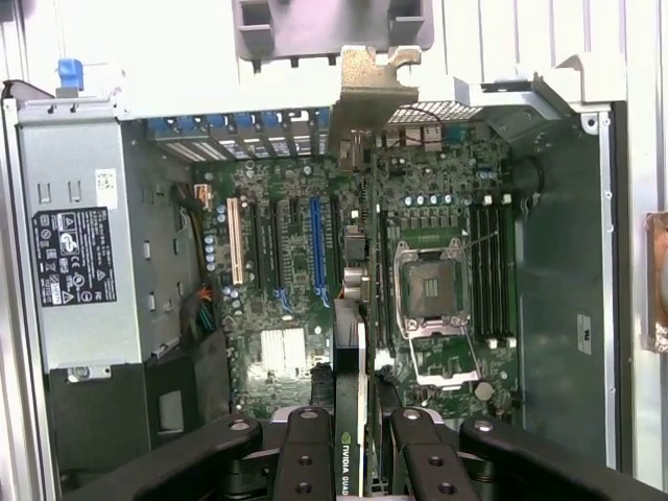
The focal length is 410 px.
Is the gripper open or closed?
Closed on a graphics card

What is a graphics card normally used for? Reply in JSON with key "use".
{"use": "rendering images and video for a computer display"}

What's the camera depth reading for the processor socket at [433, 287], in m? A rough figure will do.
Approximately 0.43 m.

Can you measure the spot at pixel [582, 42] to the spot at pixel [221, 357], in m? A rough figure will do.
Approximately 0.50 m.

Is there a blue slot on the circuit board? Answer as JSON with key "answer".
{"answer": "yes"}

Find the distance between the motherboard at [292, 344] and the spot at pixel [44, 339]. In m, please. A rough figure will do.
Approximately 0.22 m.

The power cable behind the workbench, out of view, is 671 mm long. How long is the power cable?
671 mm

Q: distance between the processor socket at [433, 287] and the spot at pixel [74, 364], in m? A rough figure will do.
Approximately 0.32 m.

